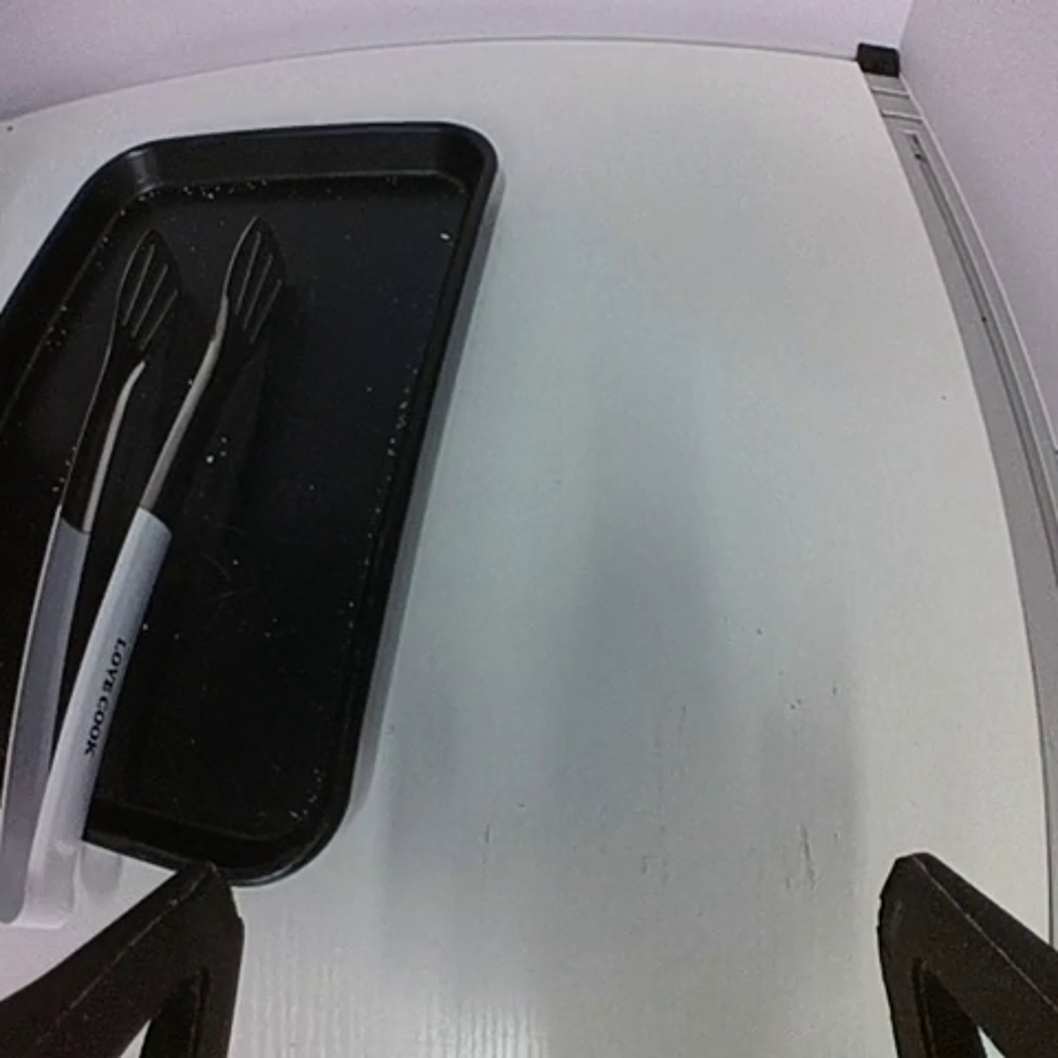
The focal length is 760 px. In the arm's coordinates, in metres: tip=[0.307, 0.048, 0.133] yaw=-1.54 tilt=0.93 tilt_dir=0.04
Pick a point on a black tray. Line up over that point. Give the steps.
Black tray: pixel (318, 441)
Where the gripper would land: (568, 898)
Gap right in the picture ≈ -0.096 m
Gap up in the picture ≈ 0.165 m
Picture right, in the arm's axes = (cos(yaw), sin(yaw)) = (cos(-1.54), sin(-1.54)) = (0.031, -1.000)
Picture up, in the arm's axes = (-sin(yaw), cos(yaw)) = (1.000, 0.031)
Move = gap right · picture right + gap up · picture up = -0.096 · (0.031, -1.000) + 0.165 · (1.000, 0.031) = (0.162, 0.101) m
New position = tip + move = (0.307, 0.048) + (0.162, 0.101) = (0.469, 0.149) m
Length of the move = √(0.162² + 0.101²) = 0.191 m
Lined up already (within 0.02 m)? 0.191 ≥ 0.02, so no
